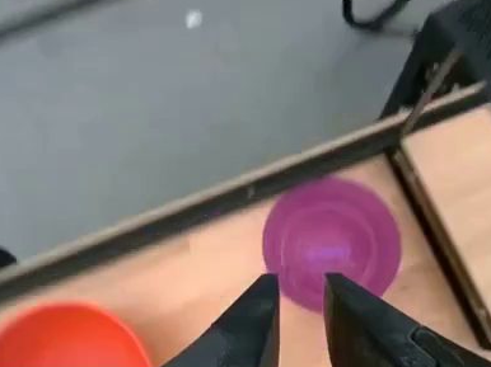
**Question:** how much to nudge the hand left or right for the purple bowl at (330,227)
[centimetres]
**Answer:** Right 5.1 centimetres

**Question:** how much to nudge the hand left or right for the orange bowl at (66,340)
[centimetres]
**Answer:** Left 17.2 centimetres

**Question:** Find the depth of the purple bowl at (330,227). [centimetres]
**Answer:** About 38.7 centimetres

**Question:** Where does the orange bowl at (66,340) lie vertically with respect to the gripper's line of approach, according to the wrist camera? [centimetres]
**Answer:** Down 14.8 centimetres

